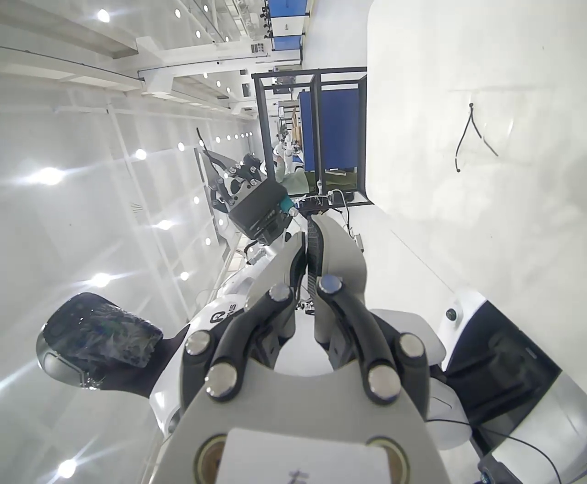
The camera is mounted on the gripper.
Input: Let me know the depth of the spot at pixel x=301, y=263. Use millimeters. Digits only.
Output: 114
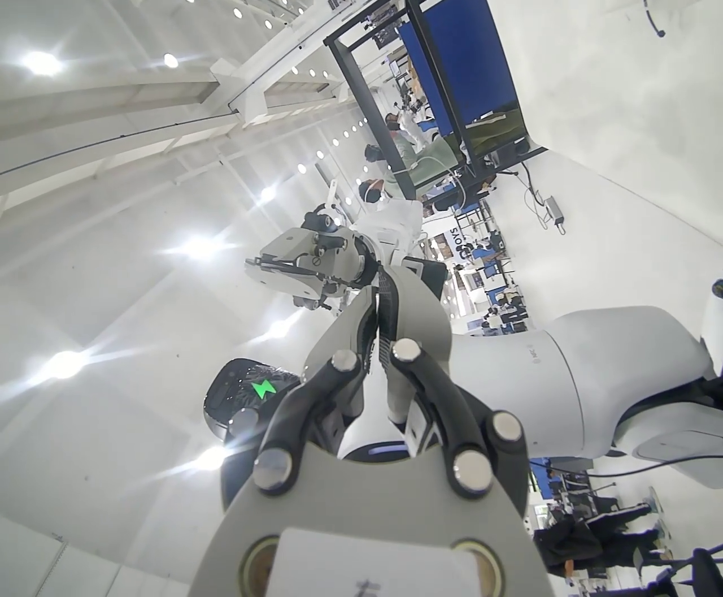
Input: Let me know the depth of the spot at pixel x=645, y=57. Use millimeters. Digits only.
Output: 210
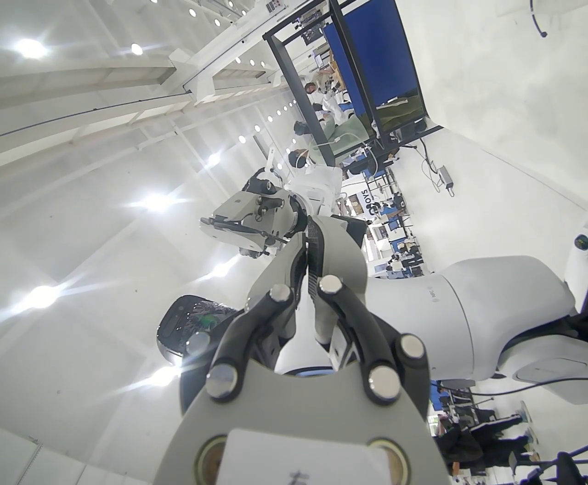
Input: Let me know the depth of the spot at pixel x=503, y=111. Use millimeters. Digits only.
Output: 300
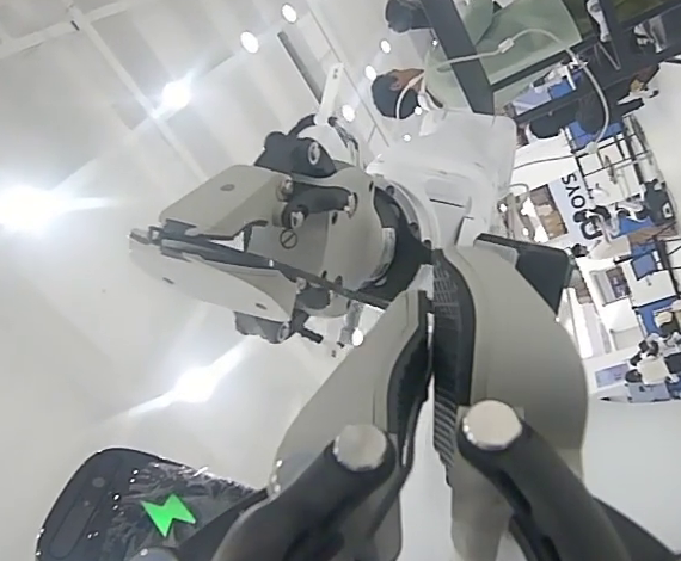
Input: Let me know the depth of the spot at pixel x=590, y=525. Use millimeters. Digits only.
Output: 70
